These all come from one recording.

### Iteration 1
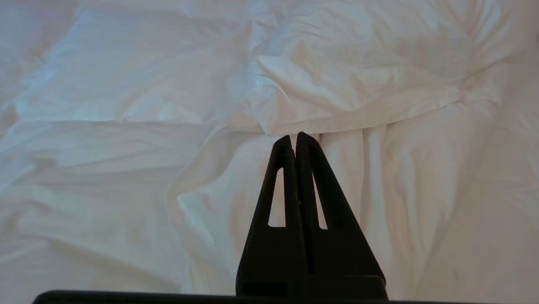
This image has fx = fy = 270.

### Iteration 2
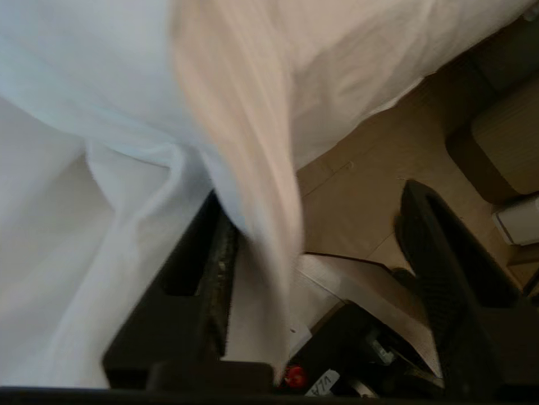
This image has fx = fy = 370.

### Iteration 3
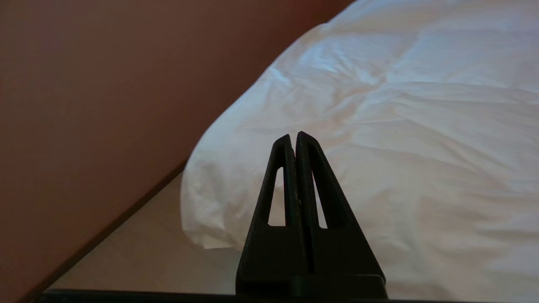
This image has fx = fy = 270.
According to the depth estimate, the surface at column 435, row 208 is 0.355 metres from the camera.
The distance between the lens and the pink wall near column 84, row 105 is 1.144 metres.
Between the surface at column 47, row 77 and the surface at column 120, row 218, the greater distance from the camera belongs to the surface at column 120, row 218.
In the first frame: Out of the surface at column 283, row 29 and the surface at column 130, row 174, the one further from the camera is the surface at column 283, row 29.
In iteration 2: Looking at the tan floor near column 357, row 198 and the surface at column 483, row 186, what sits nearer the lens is the tan floor near column 357, row 198.
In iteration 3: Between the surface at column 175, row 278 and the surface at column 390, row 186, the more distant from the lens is the surface at column 175, row 278.
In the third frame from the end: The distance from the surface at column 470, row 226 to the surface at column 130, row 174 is 0.465 metres.
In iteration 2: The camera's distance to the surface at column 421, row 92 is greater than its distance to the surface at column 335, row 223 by 0.191 metres.
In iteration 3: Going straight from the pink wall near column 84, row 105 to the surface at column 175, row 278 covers 0.824 metres.
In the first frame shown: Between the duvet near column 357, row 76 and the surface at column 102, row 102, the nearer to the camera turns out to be the surface at column 102, row 102.
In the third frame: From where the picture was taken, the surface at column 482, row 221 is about 0.345 metres away.
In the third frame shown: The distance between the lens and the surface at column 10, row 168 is 1.018 metres.
